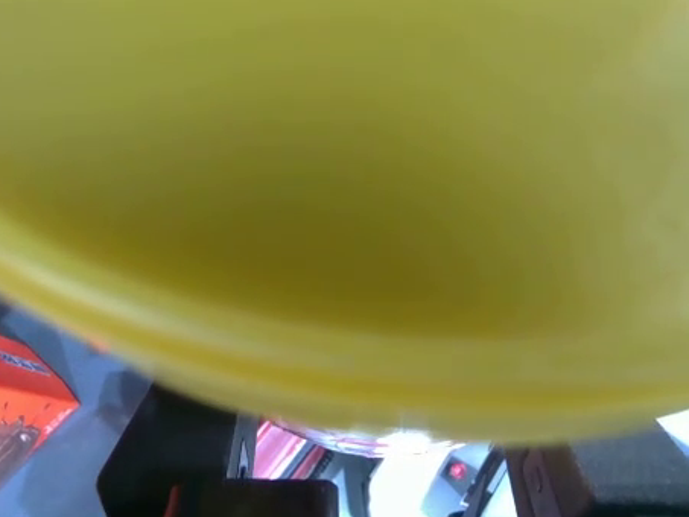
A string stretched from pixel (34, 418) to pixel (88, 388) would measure 1 inch.
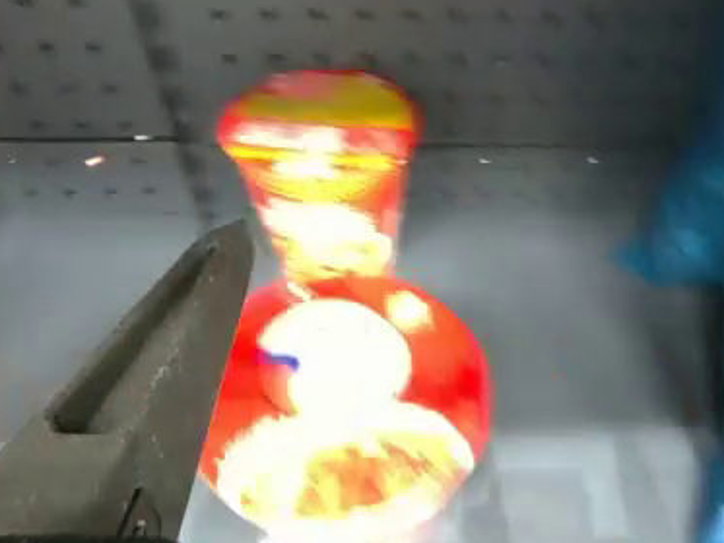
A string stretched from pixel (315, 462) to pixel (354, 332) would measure 3 inches.
